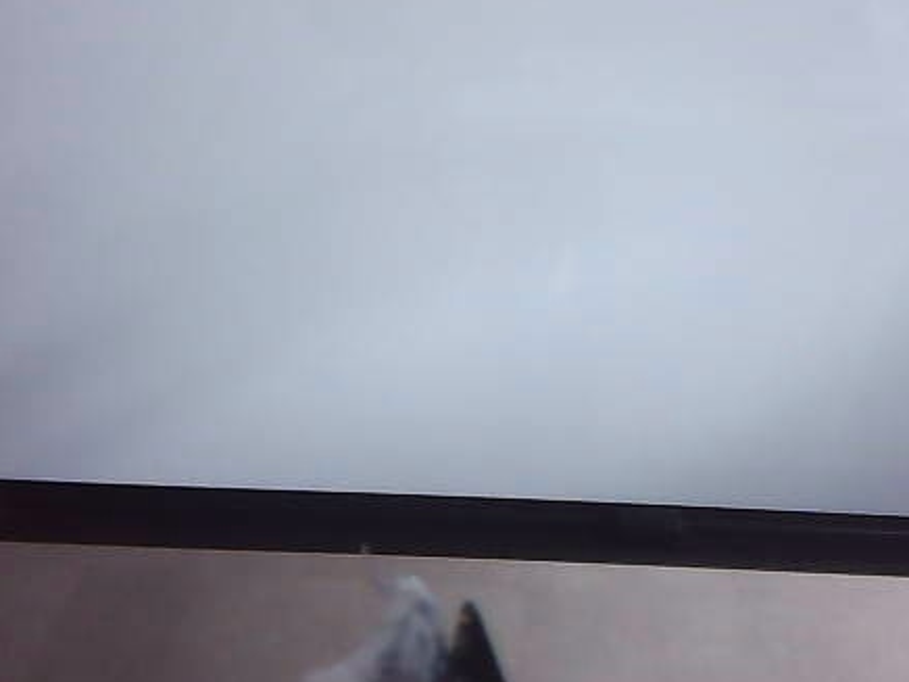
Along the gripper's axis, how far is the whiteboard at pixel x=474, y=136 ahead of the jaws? 300 mm.
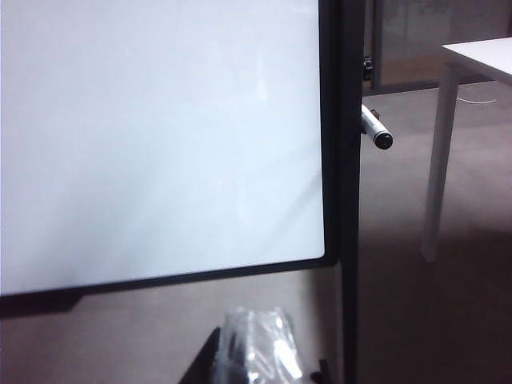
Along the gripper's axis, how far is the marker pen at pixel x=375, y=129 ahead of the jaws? 269 mm.
